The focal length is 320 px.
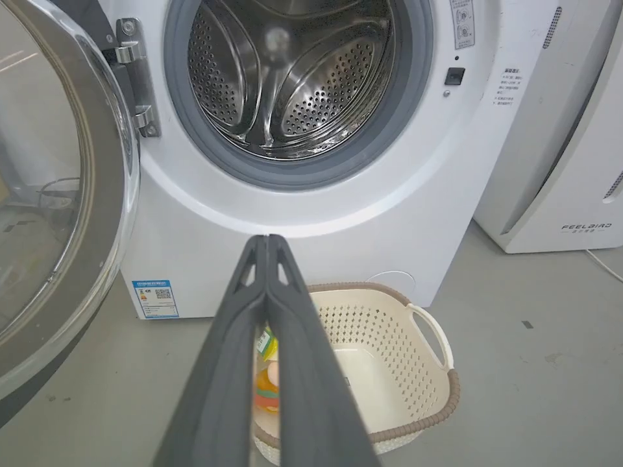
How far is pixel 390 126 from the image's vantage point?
0.46m

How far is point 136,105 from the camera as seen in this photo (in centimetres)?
37.6

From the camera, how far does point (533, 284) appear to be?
0.83 meters

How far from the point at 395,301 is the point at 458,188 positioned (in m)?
0.21

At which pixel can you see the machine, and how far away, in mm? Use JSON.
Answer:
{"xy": [316, 207], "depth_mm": 523}

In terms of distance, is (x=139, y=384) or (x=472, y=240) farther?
(x=472, y=240)

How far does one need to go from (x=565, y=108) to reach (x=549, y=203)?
0.714 ft

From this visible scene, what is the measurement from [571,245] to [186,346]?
1.01 metres

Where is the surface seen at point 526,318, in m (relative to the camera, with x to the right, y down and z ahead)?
(0.469, 0.187, 0.742)

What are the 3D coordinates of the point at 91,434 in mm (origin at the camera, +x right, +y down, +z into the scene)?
(-353, 327, 465)

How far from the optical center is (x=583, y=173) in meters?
0.74

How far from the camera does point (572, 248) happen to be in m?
0.91

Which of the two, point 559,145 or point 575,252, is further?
point 575,252

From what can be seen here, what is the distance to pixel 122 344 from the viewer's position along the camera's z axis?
59.7cm

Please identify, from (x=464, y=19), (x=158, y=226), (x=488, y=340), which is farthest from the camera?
(x=488, y=340)

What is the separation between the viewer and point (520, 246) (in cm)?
88.5

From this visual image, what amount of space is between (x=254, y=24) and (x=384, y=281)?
600 mm

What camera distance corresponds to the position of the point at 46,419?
471 millimetres
